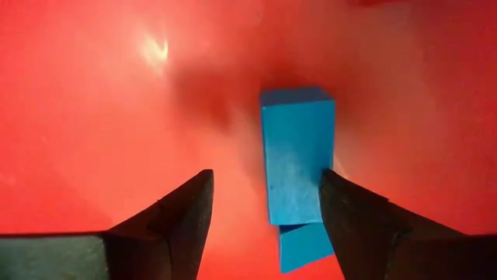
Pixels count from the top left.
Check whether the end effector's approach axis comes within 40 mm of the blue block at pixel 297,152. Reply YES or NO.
YES
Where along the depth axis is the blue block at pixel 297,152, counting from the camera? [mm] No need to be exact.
approximately 107 mm
